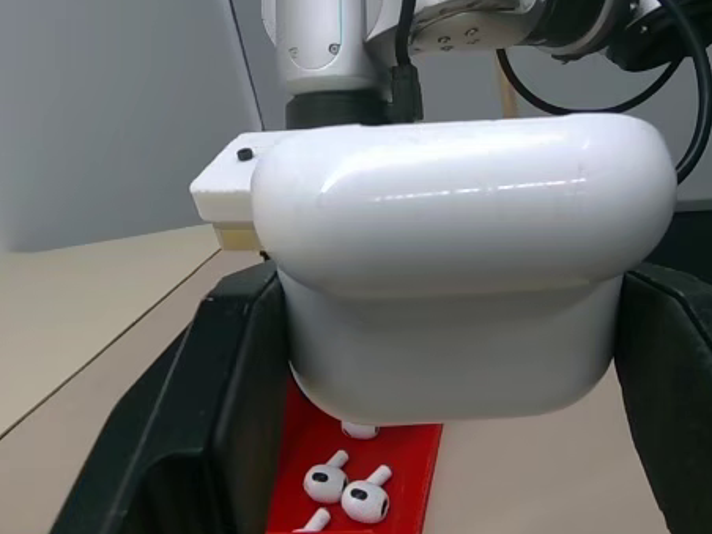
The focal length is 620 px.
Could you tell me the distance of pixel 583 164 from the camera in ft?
0.229

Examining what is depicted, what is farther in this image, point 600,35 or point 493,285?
point 600,35

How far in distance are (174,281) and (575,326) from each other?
21.15 inches

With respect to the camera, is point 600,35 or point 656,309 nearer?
point 656,309

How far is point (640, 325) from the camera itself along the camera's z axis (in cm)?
8.4

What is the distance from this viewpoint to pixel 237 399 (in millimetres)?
69

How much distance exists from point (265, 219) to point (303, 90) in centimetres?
20.3

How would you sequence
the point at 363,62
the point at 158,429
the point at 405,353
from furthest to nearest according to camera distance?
1. the point at 363,62
2. the point at 405,353
3. the point at 158,429

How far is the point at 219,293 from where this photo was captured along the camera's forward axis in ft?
0.280

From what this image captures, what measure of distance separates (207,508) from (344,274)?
2.9 cm

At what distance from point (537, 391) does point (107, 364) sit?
40.2 centimetres

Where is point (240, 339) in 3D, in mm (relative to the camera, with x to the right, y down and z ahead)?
(-14, 9, 76)

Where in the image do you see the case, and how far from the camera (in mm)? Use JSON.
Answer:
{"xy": [459, 254], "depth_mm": 72}

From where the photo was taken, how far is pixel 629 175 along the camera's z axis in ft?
0.229

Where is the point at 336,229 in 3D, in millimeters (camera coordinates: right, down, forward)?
(-2, -4, 71)

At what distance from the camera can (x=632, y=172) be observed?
7.0cm

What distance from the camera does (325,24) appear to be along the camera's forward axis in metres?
0.257

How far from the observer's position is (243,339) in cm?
7.7
